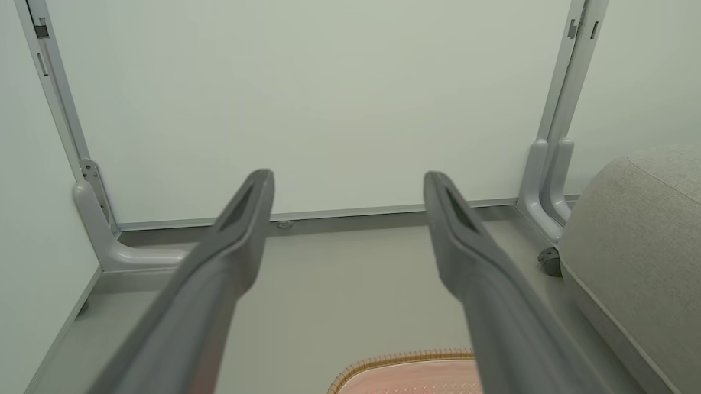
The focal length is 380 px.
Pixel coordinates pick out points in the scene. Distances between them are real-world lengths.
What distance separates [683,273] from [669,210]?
0.084 meters

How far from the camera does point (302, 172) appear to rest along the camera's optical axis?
800 mm

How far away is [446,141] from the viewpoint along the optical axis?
817 millimetres

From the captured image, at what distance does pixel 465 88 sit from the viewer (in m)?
0.757

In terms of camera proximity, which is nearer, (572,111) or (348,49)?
(348,49)

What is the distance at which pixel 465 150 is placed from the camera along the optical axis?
2.741ft

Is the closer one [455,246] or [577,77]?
[455,246]

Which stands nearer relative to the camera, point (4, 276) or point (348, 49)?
point (4, 276)

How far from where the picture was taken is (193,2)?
1.932ft

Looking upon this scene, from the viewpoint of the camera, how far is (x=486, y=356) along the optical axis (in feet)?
0.239

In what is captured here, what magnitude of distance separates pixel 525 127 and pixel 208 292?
0.882m

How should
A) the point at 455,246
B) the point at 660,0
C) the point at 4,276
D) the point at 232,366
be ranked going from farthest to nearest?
the point at 660,0
the point at 232,366
the point at 4,276
the point at 455,246

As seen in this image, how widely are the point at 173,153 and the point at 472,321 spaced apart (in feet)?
2.493

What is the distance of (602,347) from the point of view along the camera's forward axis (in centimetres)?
67.5

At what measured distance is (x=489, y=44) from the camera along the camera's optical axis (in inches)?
28.15

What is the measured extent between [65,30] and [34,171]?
0.847 ft

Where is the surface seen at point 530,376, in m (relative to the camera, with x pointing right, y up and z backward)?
(0.028, -0.028, -0.062)

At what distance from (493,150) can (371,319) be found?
0.456m

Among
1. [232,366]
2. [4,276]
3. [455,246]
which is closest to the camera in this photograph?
[455,246]

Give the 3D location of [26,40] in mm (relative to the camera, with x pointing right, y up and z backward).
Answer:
(-454, 218, -472)

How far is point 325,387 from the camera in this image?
1.991 feet

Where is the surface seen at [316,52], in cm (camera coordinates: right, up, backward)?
(-6.1, 26.9, -66.8)

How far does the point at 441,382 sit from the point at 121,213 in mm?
698
